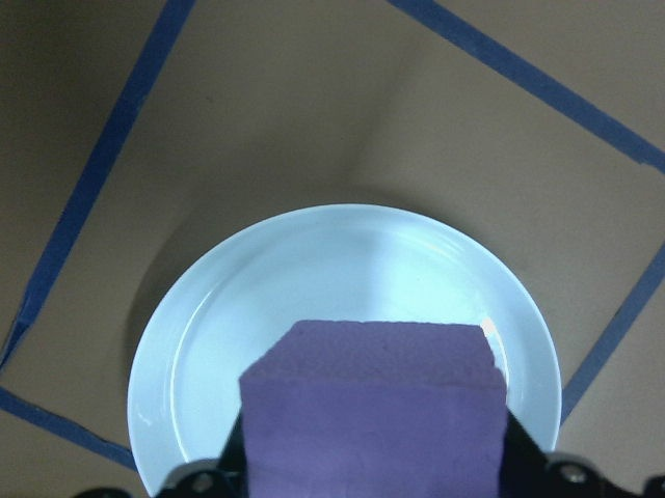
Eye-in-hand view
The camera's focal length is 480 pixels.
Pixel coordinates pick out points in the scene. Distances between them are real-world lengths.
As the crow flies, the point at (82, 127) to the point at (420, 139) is 15 centimetres.
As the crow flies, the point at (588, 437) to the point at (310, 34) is 24 centimetres.
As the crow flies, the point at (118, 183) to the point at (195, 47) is 7 centimetres.
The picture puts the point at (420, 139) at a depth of 21 centimetres.
